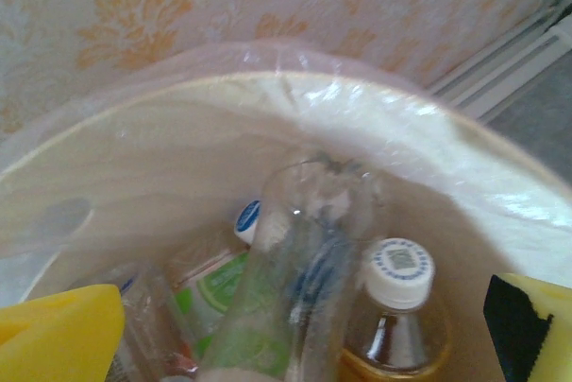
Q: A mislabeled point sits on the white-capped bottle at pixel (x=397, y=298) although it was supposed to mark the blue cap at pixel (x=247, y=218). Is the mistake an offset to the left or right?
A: right
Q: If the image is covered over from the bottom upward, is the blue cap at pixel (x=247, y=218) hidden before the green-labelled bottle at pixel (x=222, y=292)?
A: no
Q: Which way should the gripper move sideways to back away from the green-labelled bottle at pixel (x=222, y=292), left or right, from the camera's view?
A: right
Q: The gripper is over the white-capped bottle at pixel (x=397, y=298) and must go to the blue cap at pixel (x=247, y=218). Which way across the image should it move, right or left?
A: left
